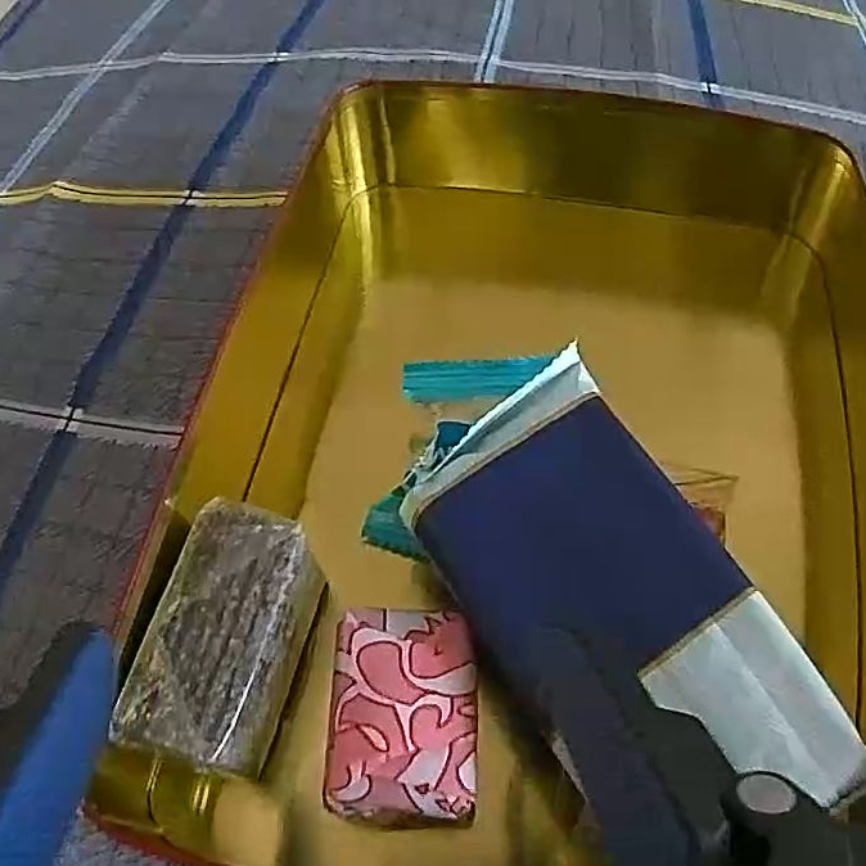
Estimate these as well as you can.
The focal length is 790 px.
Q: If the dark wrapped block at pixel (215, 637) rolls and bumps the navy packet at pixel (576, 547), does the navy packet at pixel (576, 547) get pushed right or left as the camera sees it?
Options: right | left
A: right
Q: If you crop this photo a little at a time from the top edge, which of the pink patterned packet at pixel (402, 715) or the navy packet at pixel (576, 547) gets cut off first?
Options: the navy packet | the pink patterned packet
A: the navy packet
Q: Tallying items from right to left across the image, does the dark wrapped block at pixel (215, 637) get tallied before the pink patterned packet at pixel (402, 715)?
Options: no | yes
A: no
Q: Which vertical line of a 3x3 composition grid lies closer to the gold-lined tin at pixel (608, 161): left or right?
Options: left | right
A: right
